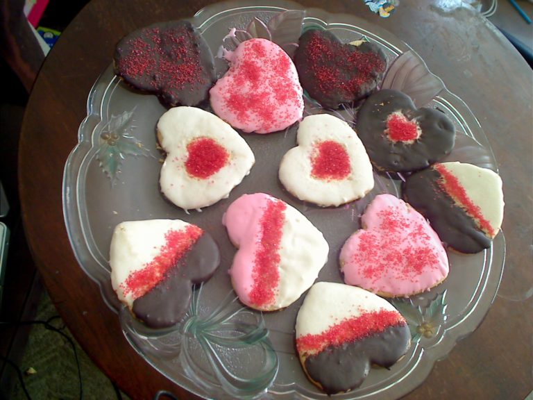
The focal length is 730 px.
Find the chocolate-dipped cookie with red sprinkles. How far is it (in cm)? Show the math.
Position in the image: (347, 336)
Edges: (297, 343), (408, 328)
Size in pixels = √((408 - 297)² + (343 - 328)²) = 112 px
Physical size ≈ 7.4 cm
Distance from the camera = focal length × physical size / size in pixels = 730 × 7.4 / 112 = 48.2 cm
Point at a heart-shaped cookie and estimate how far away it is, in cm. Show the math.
Position in the image: (272, 251)
Edges: (255, 193), (287, 305)
Size in pixels = √((287 - 255)² + (305 - 193)²) = 116 px
Physical size ≈ 7.9 cm
Distance from the camera = focal length × physical size / size in pixels = 730 × 7.9 / 116 = 49.7 cm
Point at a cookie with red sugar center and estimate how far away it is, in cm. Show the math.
Position in the image: (327, 163)
Edges: (299, 126), (354, 199)
Size in pixels = √((354 - 299)² + (199 - 126)²) = 91 px
Physical size ≈ 6.6 cm
Distance from the camera = focal length × physical size / size in pixels = 730 × 6.6 / 91 = 52.9 cm
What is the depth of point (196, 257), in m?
0.487
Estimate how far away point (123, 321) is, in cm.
46.8
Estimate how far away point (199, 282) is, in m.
0.489
